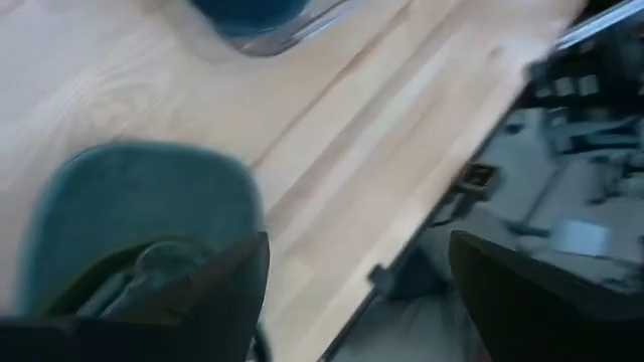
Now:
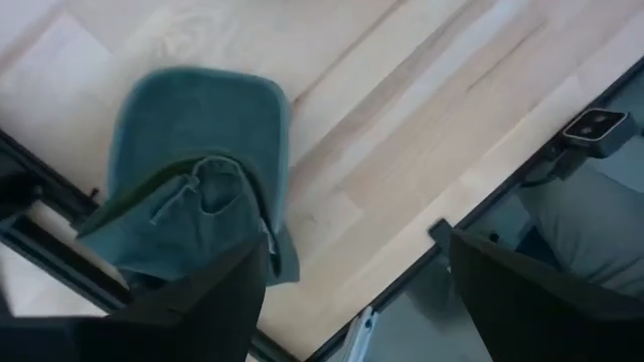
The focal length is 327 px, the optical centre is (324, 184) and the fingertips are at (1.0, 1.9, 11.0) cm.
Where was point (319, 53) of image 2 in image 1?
[270, 123]
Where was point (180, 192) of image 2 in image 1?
[123, 292]
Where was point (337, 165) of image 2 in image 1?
[288, 232]
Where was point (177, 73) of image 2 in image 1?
[115, 151]
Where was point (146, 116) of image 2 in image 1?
[75, 204]
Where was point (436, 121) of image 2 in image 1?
[369, 181]
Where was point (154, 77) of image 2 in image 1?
[85, 160]
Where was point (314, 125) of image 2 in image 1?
[267, 193]
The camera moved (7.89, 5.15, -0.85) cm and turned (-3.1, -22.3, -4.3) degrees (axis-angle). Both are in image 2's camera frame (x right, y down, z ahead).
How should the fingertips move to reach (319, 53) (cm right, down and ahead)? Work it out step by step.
In image 1: (270, 123)
Lens distortion: small
Without the rotation = (270, 123) rotated by (3.1, 22.3, 4.3) degrees = (405, 104)
Disparity in x = 405 - 319 = 86 px
Pixels from centre = 405 - 324 = 81 px
Depth = (focal length * move right - pixels from centre * move ahead) / disparity = (327 * 7.89 - 81 * (-0.85)) / 86 = (2580.03 - (-68.85)) / 86 = 2648.88 / 86 = 30.8 cm
Right of the camera = (x - centre x) * depth / focal length = (319 - 324) * 30.8 / 327 = -0.5 cm
Down from the camera = (y - centre y) * depth / focal length = (53 - 184) * 30.8 / 327 = -12.3 cm
From the fingertips = (right, down, depth) - fingertips = (-0.5, -12.3, 30.8) - (1.0, 1.9, 11.0) = (-1.5, -14.2, 19.8) cm
Between the fingers? no
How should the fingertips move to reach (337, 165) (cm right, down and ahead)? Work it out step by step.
In image 1: (288, 232)
Lens distortion: small
Without the rotation = (288, 232) rotated by (3.1, 22.3, 4.3) degrees = (415, 217)
Disparity in x = 415 - 337 = 78 px
Pixels from centre = 415 - 324 = 91 px
Depth = (focal length * move right - pixels from centre * move ahead) / disparity = (327 * 7.89 - 91 * (-0.85)) / 78 = (2580.03 - (-77.35)) / 78 = 2657.38 / 78 = 34.1 cm
Right of the camera = (x - centre x) * depth / focal length = (337 - 324) * 34.1 / 327 = 1.4 cm
Down from the camera = (y - centre y) * depth / focal length = (165 - 184) * 34.1 / 327 = -2.0 cm
From the fingertips = (right, down, depth) - fingertips = (1.4, -2.0, 34.1) - (1.0, 1.9, 11.0) = (0.4, -3.9, 23.1) cm
Between the fingers? no
